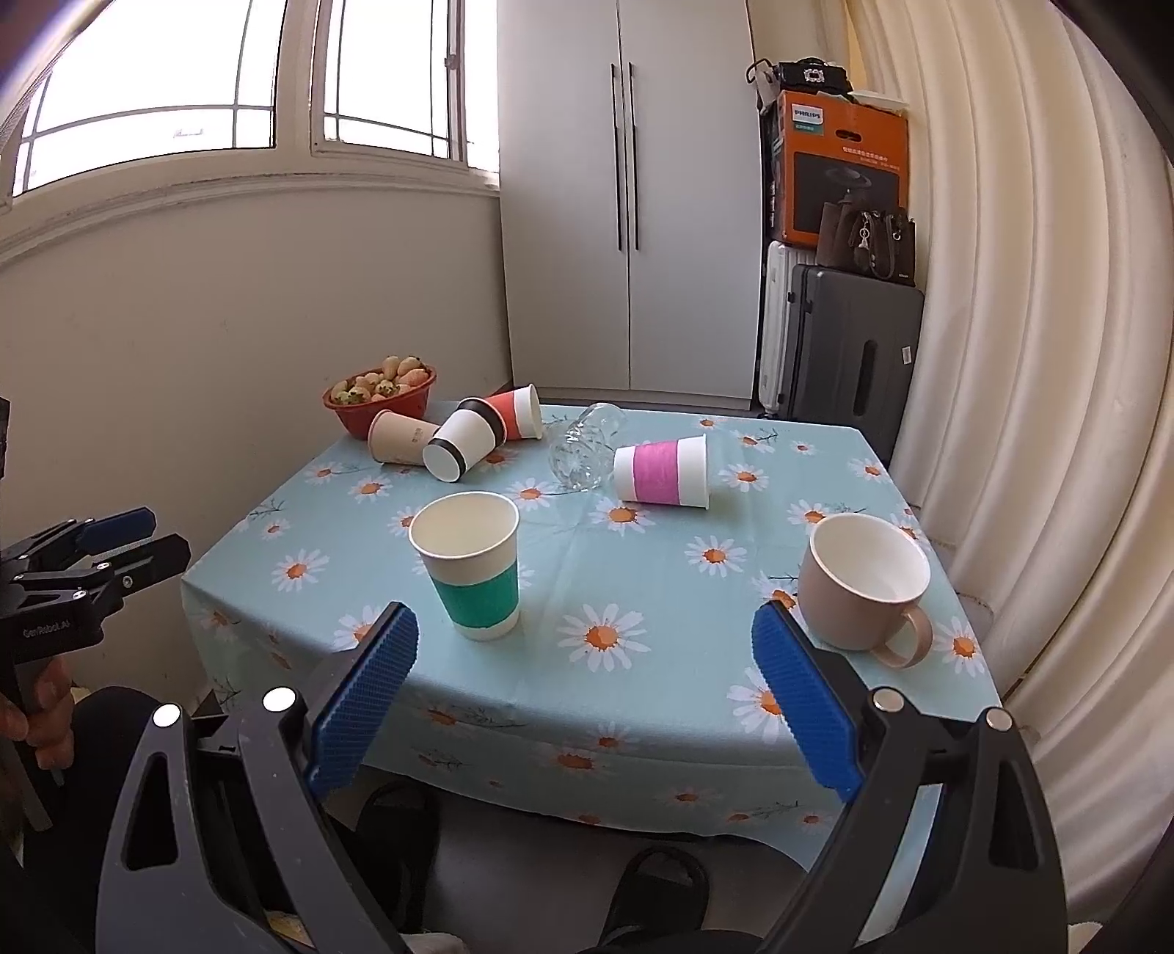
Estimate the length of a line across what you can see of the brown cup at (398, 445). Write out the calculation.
Actual span ~ 6.2 cm
Endpoints: (393, 464), (407, 416)
Span in the image = sqrt((407 - 393)**2 + (464 - 416)**2) = 50 px
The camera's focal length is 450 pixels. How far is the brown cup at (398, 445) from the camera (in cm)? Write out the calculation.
Distance = focal length * actual span / span in the image = 450 * 6.2 / 50 = 55.8 cm
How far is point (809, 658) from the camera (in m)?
0.084
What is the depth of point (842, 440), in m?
0.571
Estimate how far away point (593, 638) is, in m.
0.319
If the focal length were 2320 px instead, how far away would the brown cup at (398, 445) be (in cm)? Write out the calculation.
Distance = focal length * actual span / span in the image = 2320 * 6.2 / 50 = 287.7 cm
